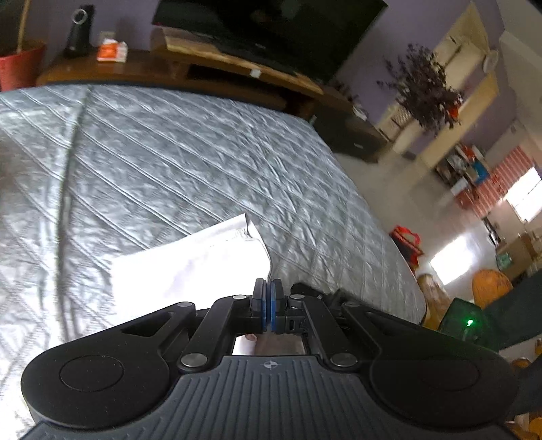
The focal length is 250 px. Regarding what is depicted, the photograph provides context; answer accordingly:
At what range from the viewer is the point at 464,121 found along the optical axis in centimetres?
260.0

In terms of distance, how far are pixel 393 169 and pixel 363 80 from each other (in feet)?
3.172

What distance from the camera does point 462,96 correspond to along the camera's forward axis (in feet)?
6.992

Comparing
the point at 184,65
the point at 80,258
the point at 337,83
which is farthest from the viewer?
the point at 337,83

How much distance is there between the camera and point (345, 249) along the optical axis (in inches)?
17.25

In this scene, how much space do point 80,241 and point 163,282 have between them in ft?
0.387

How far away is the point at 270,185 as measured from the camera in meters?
0.452

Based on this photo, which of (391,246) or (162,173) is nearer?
(162,173)

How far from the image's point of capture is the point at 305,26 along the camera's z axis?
95.8 cm

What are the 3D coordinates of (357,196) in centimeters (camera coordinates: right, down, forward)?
(21.3, -7.4, 59.3)

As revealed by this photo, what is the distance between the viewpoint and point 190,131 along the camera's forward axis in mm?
446

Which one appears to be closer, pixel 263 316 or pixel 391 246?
pixel 263 316

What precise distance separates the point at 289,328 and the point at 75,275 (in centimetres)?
23.8

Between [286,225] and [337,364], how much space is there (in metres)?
0.348

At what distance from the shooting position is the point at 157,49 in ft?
2.307

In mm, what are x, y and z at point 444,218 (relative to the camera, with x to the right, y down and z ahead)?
(1993, -99, 2412)

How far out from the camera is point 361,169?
176.2 centimetres

